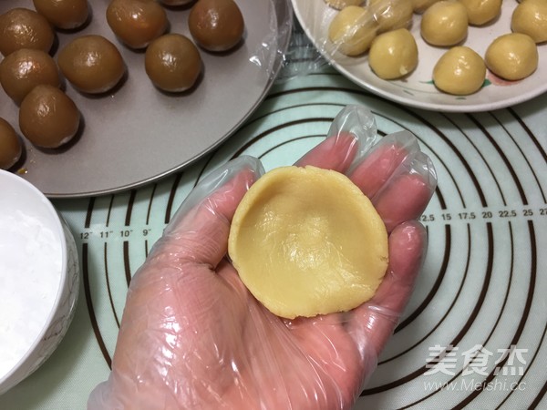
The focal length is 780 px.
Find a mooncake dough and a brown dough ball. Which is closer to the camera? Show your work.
Mooncake dough: at (308, 242), depth ≈ 36.5 cm
Brown dough ball: at (91, 64), depth ≈ 40.3 cm
Compare the depths: 36.5 < 40.3
Closer to the camera: mooncake dough
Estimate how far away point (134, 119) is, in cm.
41.9
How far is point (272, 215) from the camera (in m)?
0.360
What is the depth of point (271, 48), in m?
0.419
